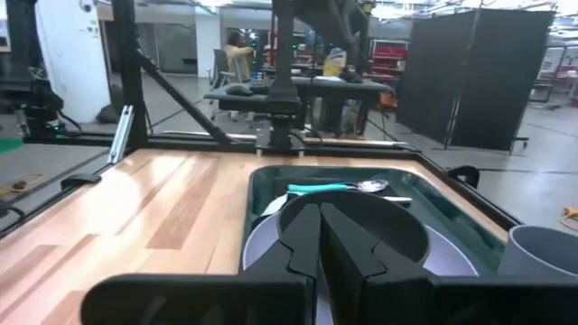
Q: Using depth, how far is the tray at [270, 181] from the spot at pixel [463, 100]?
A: Just about 382.4 cm.
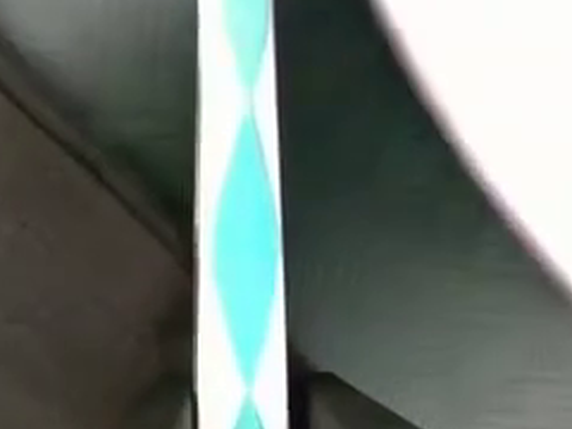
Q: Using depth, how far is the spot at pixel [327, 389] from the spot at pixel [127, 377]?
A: Just about 3.1 cm.
